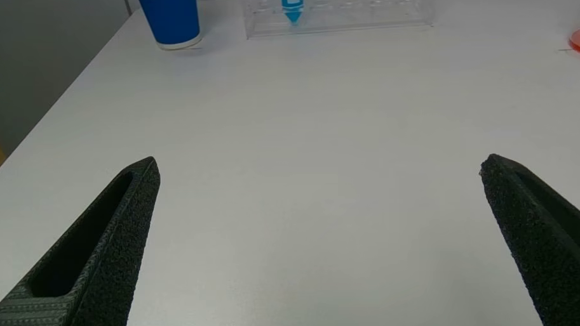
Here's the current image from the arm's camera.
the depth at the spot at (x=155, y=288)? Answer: Roughly 251 millimetres.
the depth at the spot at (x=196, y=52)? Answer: Roughly 521 millimetres.
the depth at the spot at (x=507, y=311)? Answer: Roughly 217 millimetres.
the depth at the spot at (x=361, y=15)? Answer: Roughly 549 millimetres.
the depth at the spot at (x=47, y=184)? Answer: Roughly 341 millimetres.
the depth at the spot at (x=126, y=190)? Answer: Roughly 103 millimetres.
